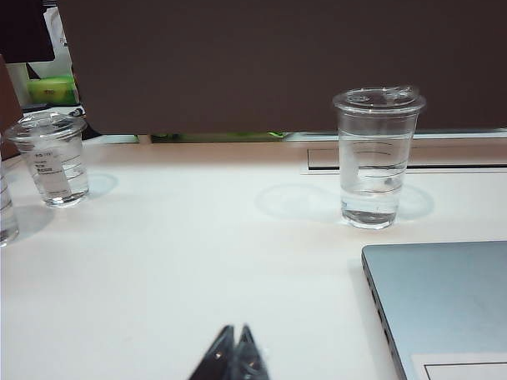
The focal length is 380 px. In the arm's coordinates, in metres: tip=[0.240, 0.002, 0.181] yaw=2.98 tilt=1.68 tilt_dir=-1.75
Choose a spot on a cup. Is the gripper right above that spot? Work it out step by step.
Cup: pixel (377, 117)
Spot straight below the gripper: below the image
Gap right in the image ≈ 0.110 m
Gap up in the image ≈ 0.297 m
Image right, in the arm's axes = (cos(yaw), sin(yaw)) = (cos(2.98), sin(2.98)) = (-0.987, 0.161)
Image up, in the arm's axes = (-sin(yaw), cos(yaw)) = (-0.161, -0.987)
Move = gap right · image right + gap up · image up = 0.110 · (-0.987, 0.161) + 0.297 · (-0.161, -0.987) = (-0.156, -0.275) m
Target = tip + move = (0.240, 0.002) + (-0.156, -0.275) = (0.084, -0.273) m
Distance to move = √((-0.156)² + (-0.275)²) = 0.316 m
Lined up (within 0.02 m)? 0.316 ≥ 0.02, so no
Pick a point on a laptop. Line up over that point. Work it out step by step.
Laptop: pixel (454, 301)
Spot straight below the gripper: below the image
Gap right in the image ≈ 0.147 m
Gap up in the image ≈ 0.174 m
Image right, in the arm's axes = (cos(yaw), sin(yaw)) = (cos(2.98), sin(2.98)) = (-0.987, 0.161)
Image up, in the arm's axes = (-sin(yaw), cos(yaw)) = (-0.161, -0.987)
Move = gap right · image right + gap up · image up = 0.147 · (-0.987, 0.161) + 0.174 · (-0.161, -0.987) = (-0.173, -0.148) m
Target = tip + move = (0.240, 0.002) + (-0.173, -0.148) = (0.067, -0.146) m
Distance to move = √((-0.173)² + (-0.148)²) = 0.228 m
Already lined up (within 0.02 m)? 0.228 ≥ 0.02, so no
